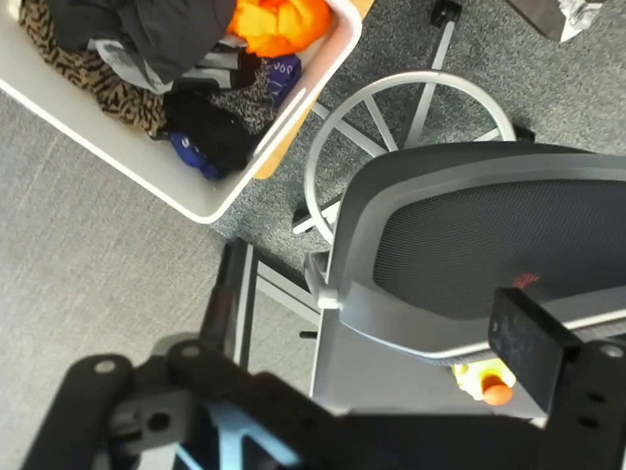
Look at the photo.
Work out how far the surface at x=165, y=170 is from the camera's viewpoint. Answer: approximately 24 inches
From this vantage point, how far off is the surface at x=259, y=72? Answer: approximately 24 inches
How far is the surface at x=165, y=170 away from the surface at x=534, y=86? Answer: approximately 45 inches
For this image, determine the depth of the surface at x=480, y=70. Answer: approximately 52 inches
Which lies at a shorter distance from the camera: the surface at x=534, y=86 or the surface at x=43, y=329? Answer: the surface at x=534, y=86
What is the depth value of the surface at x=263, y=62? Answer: approximately 24 inches
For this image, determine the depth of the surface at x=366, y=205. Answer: approximately 21 inches
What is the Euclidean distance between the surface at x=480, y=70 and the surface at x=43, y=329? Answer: approximately 65 inches
